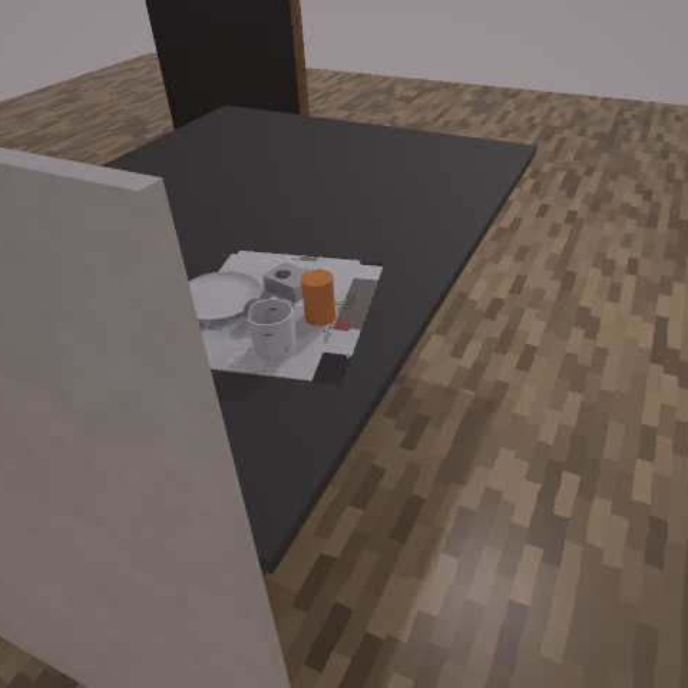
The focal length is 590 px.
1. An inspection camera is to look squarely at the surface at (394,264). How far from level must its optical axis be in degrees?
90°
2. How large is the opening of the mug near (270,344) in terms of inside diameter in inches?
2.6 in
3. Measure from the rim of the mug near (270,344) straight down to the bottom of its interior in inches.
2.6 in
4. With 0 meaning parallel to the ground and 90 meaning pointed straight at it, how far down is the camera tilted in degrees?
38°
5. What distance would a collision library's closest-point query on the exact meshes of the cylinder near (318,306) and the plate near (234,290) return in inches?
3.5 in
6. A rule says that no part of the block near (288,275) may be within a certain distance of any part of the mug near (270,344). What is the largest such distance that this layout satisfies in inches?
2.6 in
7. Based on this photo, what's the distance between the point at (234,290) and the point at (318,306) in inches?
7.9 in
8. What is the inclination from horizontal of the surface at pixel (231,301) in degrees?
0°
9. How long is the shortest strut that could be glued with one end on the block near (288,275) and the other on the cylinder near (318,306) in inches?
1.4 in
